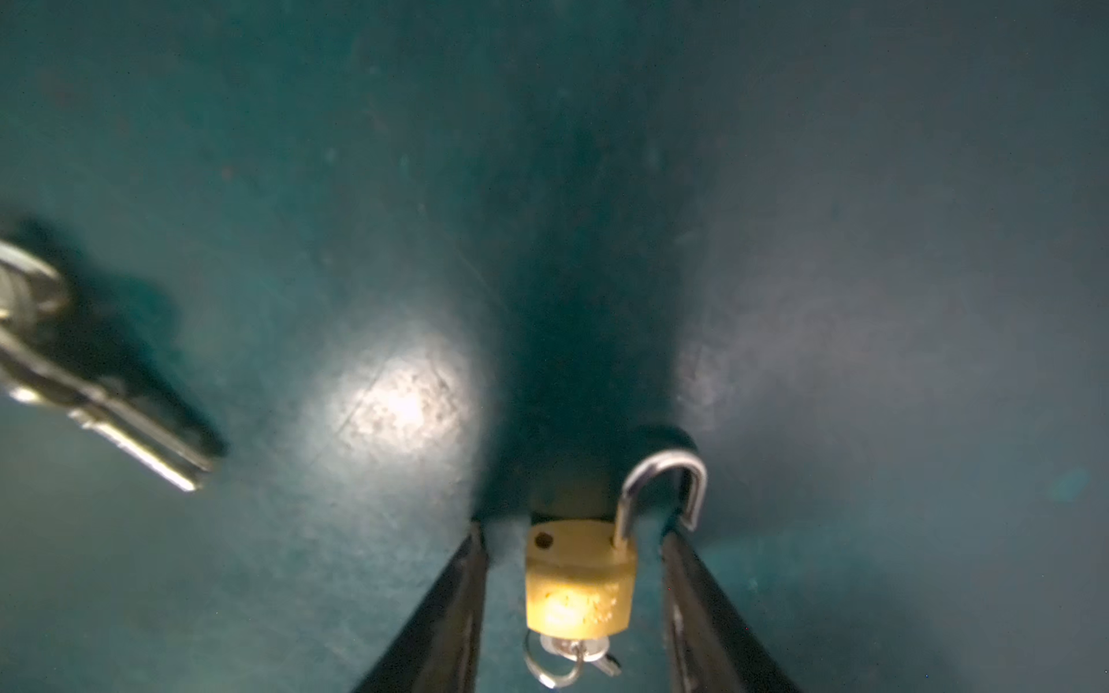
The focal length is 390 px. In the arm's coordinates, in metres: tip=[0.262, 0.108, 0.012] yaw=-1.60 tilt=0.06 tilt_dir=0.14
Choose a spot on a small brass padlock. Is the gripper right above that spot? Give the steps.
Small brass padlock: pixel (579, 591)
Where the gripper would land: (571, 556)
Offset right in the image ≈ 0.002 m
Offset up in the image ≈ 0.003 m
Image right, in the arm's axes = (cos(yaw), sin(yaw)) = (cos(-1.60), sin(-1.60)) = (-0.029, -1.000)
Image up, in the arm's axes = (-sin(yaw), cos(yaw)) = (1.000, -0.029)
Move = offset right × image right + offset up × image up = 0.002 × (-0.029, -1.000) + 0.003 × (1.000, -0.029) = (0.003, -0.002) m
New position = tip + move = (0.262, 0.108) + (0.003, -0.002) = (0.265, 0.106) m
Distance to move = √(0.003² + (-0.002)²) = 0.004 m
Lined up (within 0.02 m)? 0.004 < 0.02, so yes
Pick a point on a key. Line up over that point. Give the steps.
Key: pixel (570, 651)
Where the gripper would land: (571, 556)
Offset right in the image ≈ -0.001 m
Offset up in the image ≈ -0.028 m
Image right, in the arm's axes = (cos(yaw), sin(yaw)) = (cos(-1.60), sin(-1.60)) = (-0.029, -1.000)
Image up, in the arm's axes = (-sin(yaw), cos(yaw)) = (1.000, -0.029)
Move = offset right × image right + offset up × image up = -0.001 × (-0.029, -1.000) + (-0.028) × (1.000, -0.029) = (-0.028, 0.002) m
New position = tip + move = (0.262, 0.108) + (-0.028, 0.002) = (0.234, 0.110) m
Distance to move = √((-0.028)² + 0.002²) = 0.028 m
Lined up before moving (within 0.02 m)? 0.028 ≥ 0.02, so no
